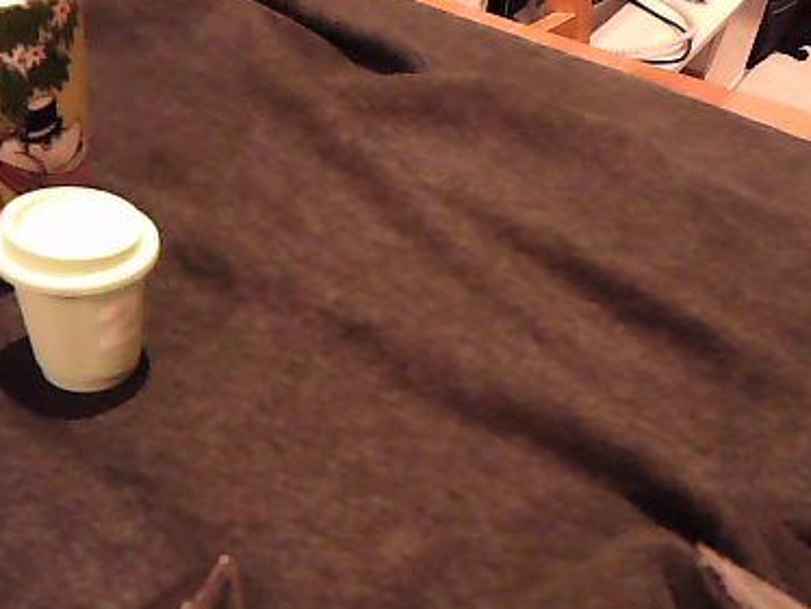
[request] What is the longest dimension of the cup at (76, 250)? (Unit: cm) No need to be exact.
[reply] 5
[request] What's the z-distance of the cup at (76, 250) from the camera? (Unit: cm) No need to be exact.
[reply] 22
